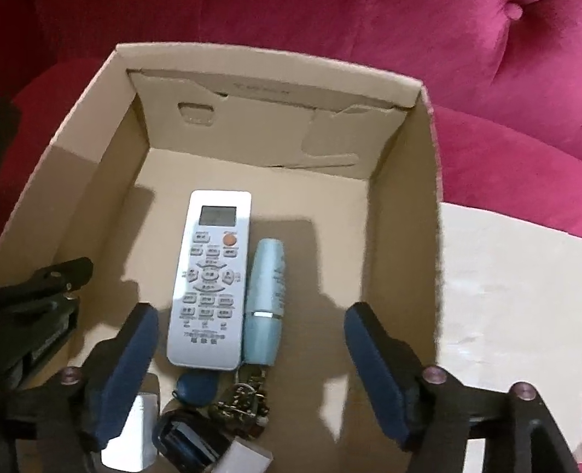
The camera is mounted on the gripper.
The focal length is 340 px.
The spot at (325, 13) is how far from the camera? [meters] 0.308 m
So how far away from us is the spot at (183, 345) in this picture? [meters] 0.196 m
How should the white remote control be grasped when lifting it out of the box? Grip it gently by its two long sides, avoiding pressure on the buttons and the screen.
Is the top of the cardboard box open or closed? It is open
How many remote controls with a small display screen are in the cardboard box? One remote control
Assess if the spot at (197, 388) is at a larger distance from the camera than the spot at (297, 281). True or false? false
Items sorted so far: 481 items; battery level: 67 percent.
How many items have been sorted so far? 481 items
Estimate depth: the spot at (33, 121). [meters] 0.303 m
